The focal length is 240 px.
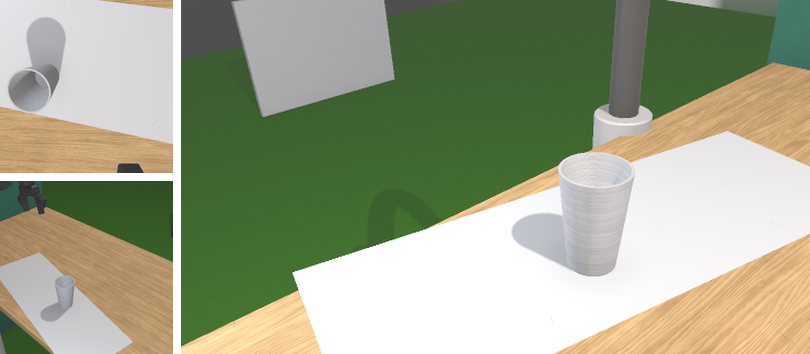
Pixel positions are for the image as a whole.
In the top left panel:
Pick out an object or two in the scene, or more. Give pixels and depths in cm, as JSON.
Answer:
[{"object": "cup", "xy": [32, 87], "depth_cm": 44.2}]

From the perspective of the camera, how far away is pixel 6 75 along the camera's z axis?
47.5cm

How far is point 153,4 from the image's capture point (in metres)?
0.417

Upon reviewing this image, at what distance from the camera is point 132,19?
0.426 meters

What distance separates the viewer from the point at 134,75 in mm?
450
